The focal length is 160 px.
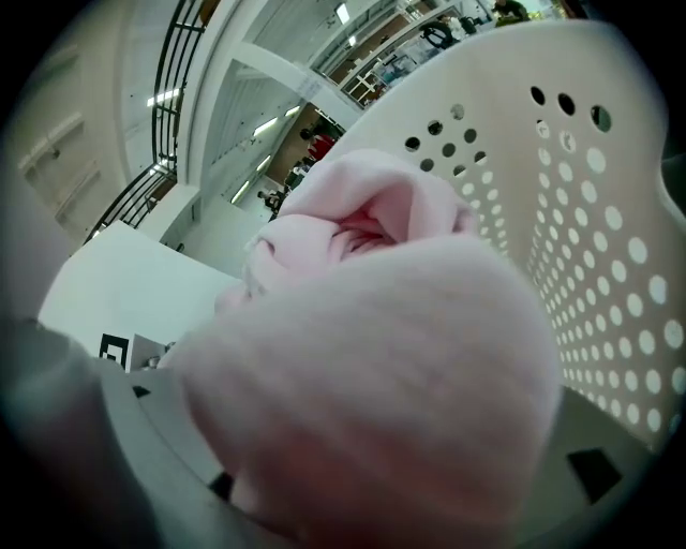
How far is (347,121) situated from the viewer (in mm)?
1455

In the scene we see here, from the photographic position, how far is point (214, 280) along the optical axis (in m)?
0.989
